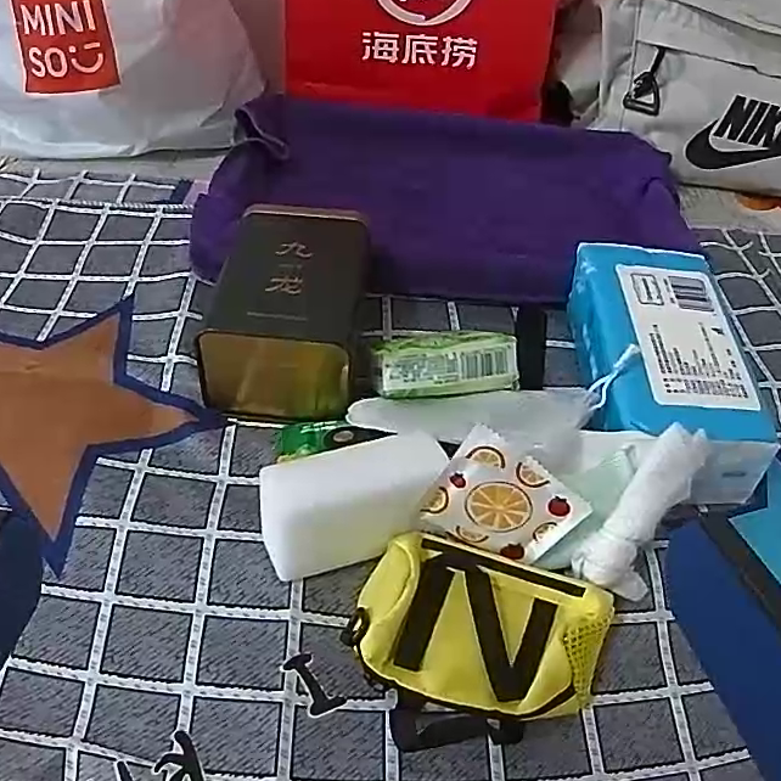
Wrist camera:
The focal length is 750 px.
Q1. If a divider were set up midway between the green packet seen at (425,361) and the brown star seen at (33,416), which compartment would the green packet seen at (425,361) end up in, from the camera's view: right or left?
A1. right

Q2. Sweeping your eyes across this photo in one direction, from which side, right or left, should you start so that the brown star seen at (33,416) is seen before the white sponge block seen at (330,510)?
A2. left

Q3. To swap the white sponge block seen at (330,510) and the fruit-print packet seen at (492,499), which way should someone at the camera slide the white sponge block seen at (330,510), left or right?
A3. right

